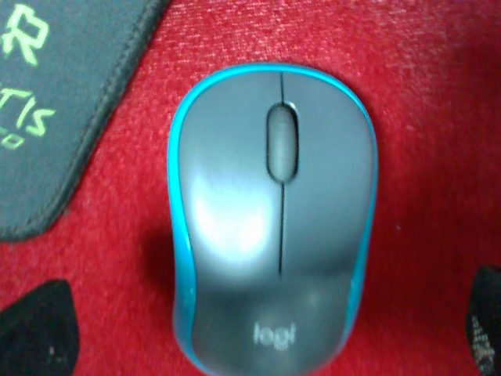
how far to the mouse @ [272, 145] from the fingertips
4.3 cm
